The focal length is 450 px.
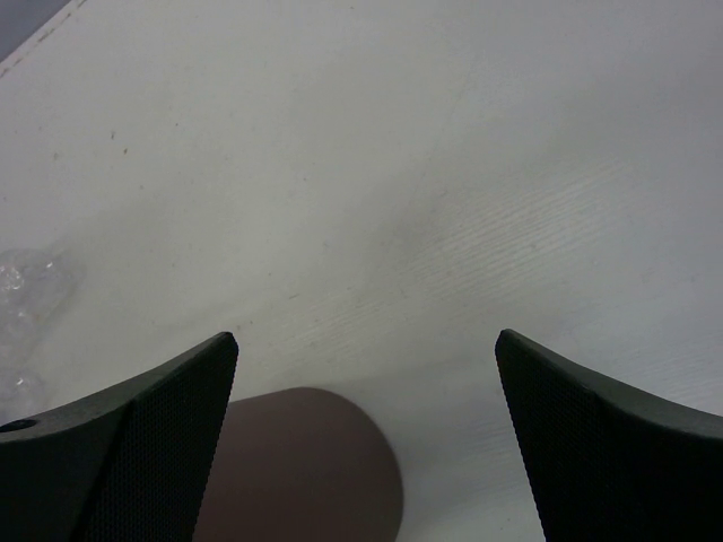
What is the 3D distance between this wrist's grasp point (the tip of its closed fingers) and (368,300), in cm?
20.3

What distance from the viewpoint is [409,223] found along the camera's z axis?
34.4cm

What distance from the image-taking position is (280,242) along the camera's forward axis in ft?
1.262

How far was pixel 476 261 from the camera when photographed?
0.324 metres

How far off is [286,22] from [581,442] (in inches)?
16.46

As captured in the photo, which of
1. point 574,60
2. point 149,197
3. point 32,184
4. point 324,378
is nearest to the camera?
point 574,60

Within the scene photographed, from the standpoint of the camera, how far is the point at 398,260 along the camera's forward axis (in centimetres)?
34.5

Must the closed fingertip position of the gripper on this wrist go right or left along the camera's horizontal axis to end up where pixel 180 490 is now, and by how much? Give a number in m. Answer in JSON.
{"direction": "left", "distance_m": 0.044}

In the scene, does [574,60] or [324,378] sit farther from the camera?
[324,378]

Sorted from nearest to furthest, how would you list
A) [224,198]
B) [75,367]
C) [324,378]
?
[324,378], [224,198], [75,367]

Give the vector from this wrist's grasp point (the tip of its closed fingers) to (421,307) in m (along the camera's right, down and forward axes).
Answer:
(0.040, 0.004, 0.187)

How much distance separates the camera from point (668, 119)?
283mm

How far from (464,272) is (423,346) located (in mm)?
63

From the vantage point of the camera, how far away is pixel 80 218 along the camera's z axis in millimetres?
478

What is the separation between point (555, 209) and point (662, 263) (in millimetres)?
75

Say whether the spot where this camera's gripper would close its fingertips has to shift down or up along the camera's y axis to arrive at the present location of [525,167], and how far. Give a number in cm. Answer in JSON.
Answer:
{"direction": "up", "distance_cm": 9.6}

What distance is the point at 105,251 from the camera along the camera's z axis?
46.2 cm

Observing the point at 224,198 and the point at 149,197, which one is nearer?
the point at 224,198

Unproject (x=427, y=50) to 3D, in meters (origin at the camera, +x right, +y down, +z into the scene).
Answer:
(0.044, -0.178, 0.345)

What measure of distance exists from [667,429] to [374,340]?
0.952 ft

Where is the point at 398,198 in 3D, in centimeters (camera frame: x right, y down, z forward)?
(2.2, -6.2, 34.8)

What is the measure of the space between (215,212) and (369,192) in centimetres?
15.4

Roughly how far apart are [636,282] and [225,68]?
39.1cm

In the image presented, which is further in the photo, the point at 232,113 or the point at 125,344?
the point at 125,344

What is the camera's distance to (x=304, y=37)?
385 mm

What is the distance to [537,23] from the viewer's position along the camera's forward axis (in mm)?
316

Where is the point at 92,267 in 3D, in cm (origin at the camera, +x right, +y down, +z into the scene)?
(-29.7, -1.2, 46.9)
